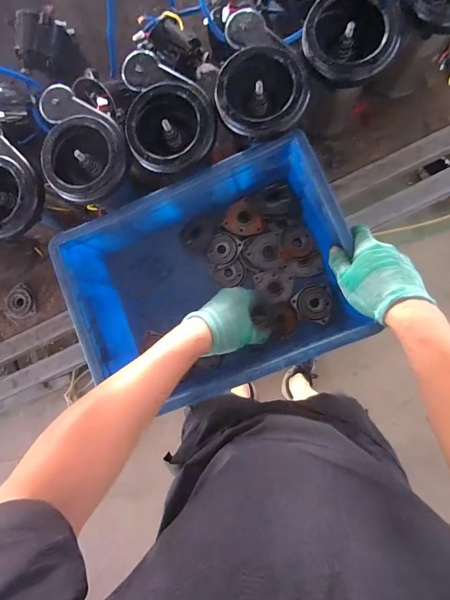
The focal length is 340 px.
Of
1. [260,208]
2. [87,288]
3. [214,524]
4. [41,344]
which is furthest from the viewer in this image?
[41,344]

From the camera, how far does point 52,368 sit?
65.2cm

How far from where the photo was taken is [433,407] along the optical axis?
35.6cm

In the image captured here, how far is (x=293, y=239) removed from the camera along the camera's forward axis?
1.901 ft

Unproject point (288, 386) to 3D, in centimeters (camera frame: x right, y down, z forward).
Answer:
(23.6, 32.3, 127.8)

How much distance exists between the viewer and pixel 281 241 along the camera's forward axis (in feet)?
1.905

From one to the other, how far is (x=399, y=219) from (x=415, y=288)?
110.1cm

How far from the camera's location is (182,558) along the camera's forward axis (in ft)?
0.765

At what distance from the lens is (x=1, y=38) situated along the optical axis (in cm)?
76.5

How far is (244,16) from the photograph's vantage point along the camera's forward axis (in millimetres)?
431

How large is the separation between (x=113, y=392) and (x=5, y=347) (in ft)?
1.397

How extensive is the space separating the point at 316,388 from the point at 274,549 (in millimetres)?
1064

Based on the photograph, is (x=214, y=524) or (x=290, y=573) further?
(x=214, y=524)

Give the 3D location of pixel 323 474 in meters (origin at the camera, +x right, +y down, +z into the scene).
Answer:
(0.095, 0.170, 0.336)

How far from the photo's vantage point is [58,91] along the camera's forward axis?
1.506 feet

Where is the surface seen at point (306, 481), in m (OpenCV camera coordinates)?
(0.076, 0.168, 0.320)

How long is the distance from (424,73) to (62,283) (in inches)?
27.01

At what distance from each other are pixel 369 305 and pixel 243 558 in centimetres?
28.5

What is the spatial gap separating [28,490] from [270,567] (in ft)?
0.676

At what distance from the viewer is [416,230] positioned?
135.2 cm

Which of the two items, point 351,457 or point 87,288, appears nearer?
point 351,457

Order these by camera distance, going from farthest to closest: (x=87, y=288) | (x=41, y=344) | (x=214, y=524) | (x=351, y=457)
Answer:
1. (x=41, y=344)
2. (x=87, y=288)
3. (x=351, y=457)
4. (x=214, y=524)
